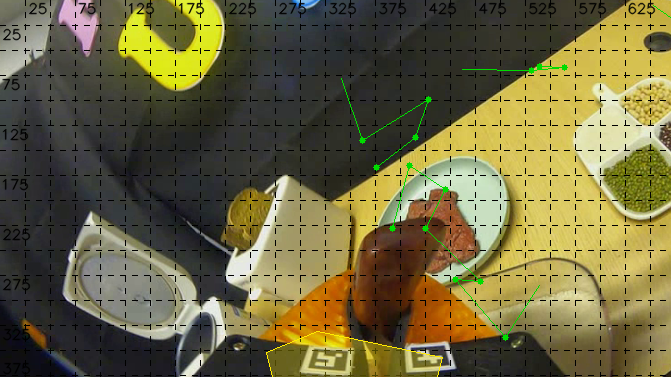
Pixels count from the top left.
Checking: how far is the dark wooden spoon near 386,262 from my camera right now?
0.086m.
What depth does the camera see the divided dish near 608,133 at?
0.203m.
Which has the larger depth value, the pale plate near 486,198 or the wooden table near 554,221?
The pale plate.
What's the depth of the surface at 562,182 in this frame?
0.245m.
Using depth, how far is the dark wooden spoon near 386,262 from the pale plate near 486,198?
0.288m.
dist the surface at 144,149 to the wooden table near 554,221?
0.925m.
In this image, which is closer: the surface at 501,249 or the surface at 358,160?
The surface at 501,249.
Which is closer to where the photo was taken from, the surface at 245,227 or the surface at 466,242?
The surface at 466,242.
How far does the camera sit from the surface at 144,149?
0.707m.
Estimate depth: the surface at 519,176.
0.304m.
